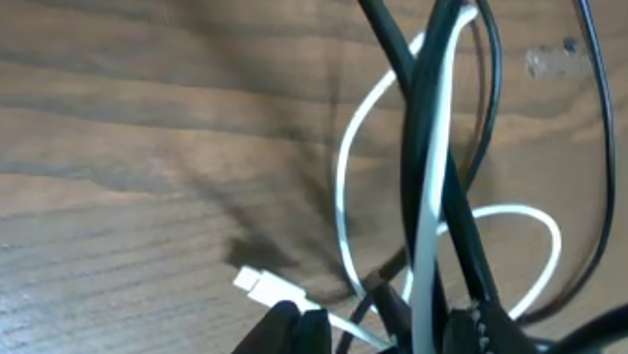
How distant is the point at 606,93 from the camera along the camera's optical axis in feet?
1.150

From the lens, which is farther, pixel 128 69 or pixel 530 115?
pixel 530 115

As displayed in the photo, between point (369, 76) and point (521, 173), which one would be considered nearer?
point (369, 76)

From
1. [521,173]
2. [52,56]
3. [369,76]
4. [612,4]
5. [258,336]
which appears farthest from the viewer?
[612,4]

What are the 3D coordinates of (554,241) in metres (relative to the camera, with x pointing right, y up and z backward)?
(0.136, -0.037, -0.330)

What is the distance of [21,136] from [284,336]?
127mm

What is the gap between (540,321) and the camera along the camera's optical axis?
327mm

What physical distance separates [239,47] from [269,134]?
0.032m

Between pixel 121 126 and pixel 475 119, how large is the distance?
16.5 centimetres

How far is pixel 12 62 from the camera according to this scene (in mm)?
171

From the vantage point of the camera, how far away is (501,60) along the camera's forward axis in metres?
0.287

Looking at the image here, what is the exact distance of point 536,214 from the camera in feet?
1.040

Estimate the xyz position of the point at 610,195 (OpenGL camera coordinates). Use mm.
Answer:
(186, -12, -360)

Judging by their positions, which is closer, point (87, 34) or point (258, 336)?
point (258, 336)

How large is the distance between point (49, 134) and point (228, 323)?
8.6 cm

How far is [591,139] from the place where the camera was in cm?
34.7

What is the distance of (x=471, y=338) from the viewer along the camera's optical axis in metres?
0.076

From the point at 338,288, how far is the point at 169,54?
0.110 metres

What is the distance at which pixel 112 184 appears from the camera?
19.0cm

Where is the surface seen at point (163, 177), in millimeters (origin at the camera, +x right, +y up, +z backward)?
(-47, 0, -199)

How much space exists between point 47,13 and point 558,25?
260 millimetres

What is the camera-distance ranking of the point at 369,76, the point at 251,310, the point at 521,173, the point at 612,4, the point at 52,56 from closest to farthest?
the point at 52,56, the point at 251,310, the point at 369,76, the point at 521,173, the point at 612,4

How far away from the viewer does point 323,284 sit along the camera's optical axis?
0.238 meters
